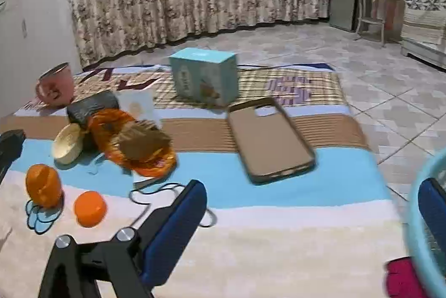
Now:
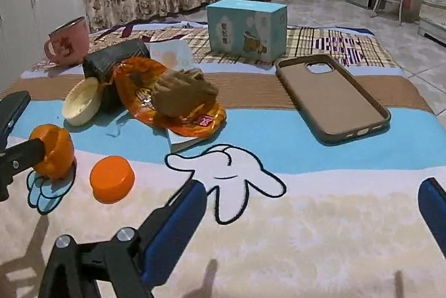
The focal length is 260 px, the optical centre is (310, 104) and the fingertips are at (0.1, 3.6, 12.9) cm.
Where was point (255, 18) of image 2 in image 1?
[207, 68]
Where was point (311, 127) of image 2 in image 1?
[245, 168]
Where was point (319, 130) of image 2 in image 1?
[249, 172]
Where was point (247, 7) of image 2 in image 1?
[200, 57]
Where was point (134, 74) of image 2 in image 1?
[106, 123]
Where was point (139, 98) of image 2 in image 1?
[111, 143]
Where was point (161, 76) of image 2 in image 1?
[125, 127]
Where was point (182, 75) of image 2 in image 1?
[140, 127]
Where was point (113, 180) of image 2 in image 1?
[91, 209]
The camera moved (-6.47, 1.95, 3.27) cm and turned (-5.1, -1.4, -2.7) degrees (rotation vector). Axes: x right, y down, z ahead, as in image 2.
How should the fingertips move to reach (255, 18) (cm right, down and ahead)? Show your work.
In image 1: (207, 68)
Lens distortion: too large to triangulate
Depth ≈ 30.9 cm
Right of the camera ≈ -7.0 cm
Down from the camera ≈ -10.8 cm
Offset = (right, down, depth) − fingertips = (-7.0, -10.8, 30.9) − (0.1, 3.6, 12.9) = (-7.1, -14.4, 18.0) cm
Is that point where the fingertips would close? no
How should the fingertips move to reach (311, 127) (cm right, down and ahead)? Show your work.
In image 1: (245, 168)
Lens distortion: small
With the camera's turn undone = (245, 168) rotated by (5.1, 1.4, 2.7) degrees = (250, 141)
Parallax in x = 250 − 311 = -61 px
Pixels from centre = 250 − 310 = -60 px
Depth = (focal length × move right − pixels from centre × move ahead) ÷ parallax = (260 × (-6.47) − (-60) × 3.27) ÷ (-61) = (-1682.2 − (-196.2)) ÷ (-61) = -1486 ÷ (-61) = 24.4 cm
Right of the camera = (x − centre x) × depth ÷ focal length = (311 − 310) × 24.4 ÷ 260 = 0.1 cm
Down from the camera = (y − centre y) × depth ÷ focal length = (127 − 104) × 24.4 ÷ 260 = 2.2 cm
Offset = (right, down, depth) − fingertips = (0.1, 2.2, 24.4) − (0.1, 3.6, 12.9) = (0.0, -1.4, 11.5) cm
Is that point where the fingertips would close? no
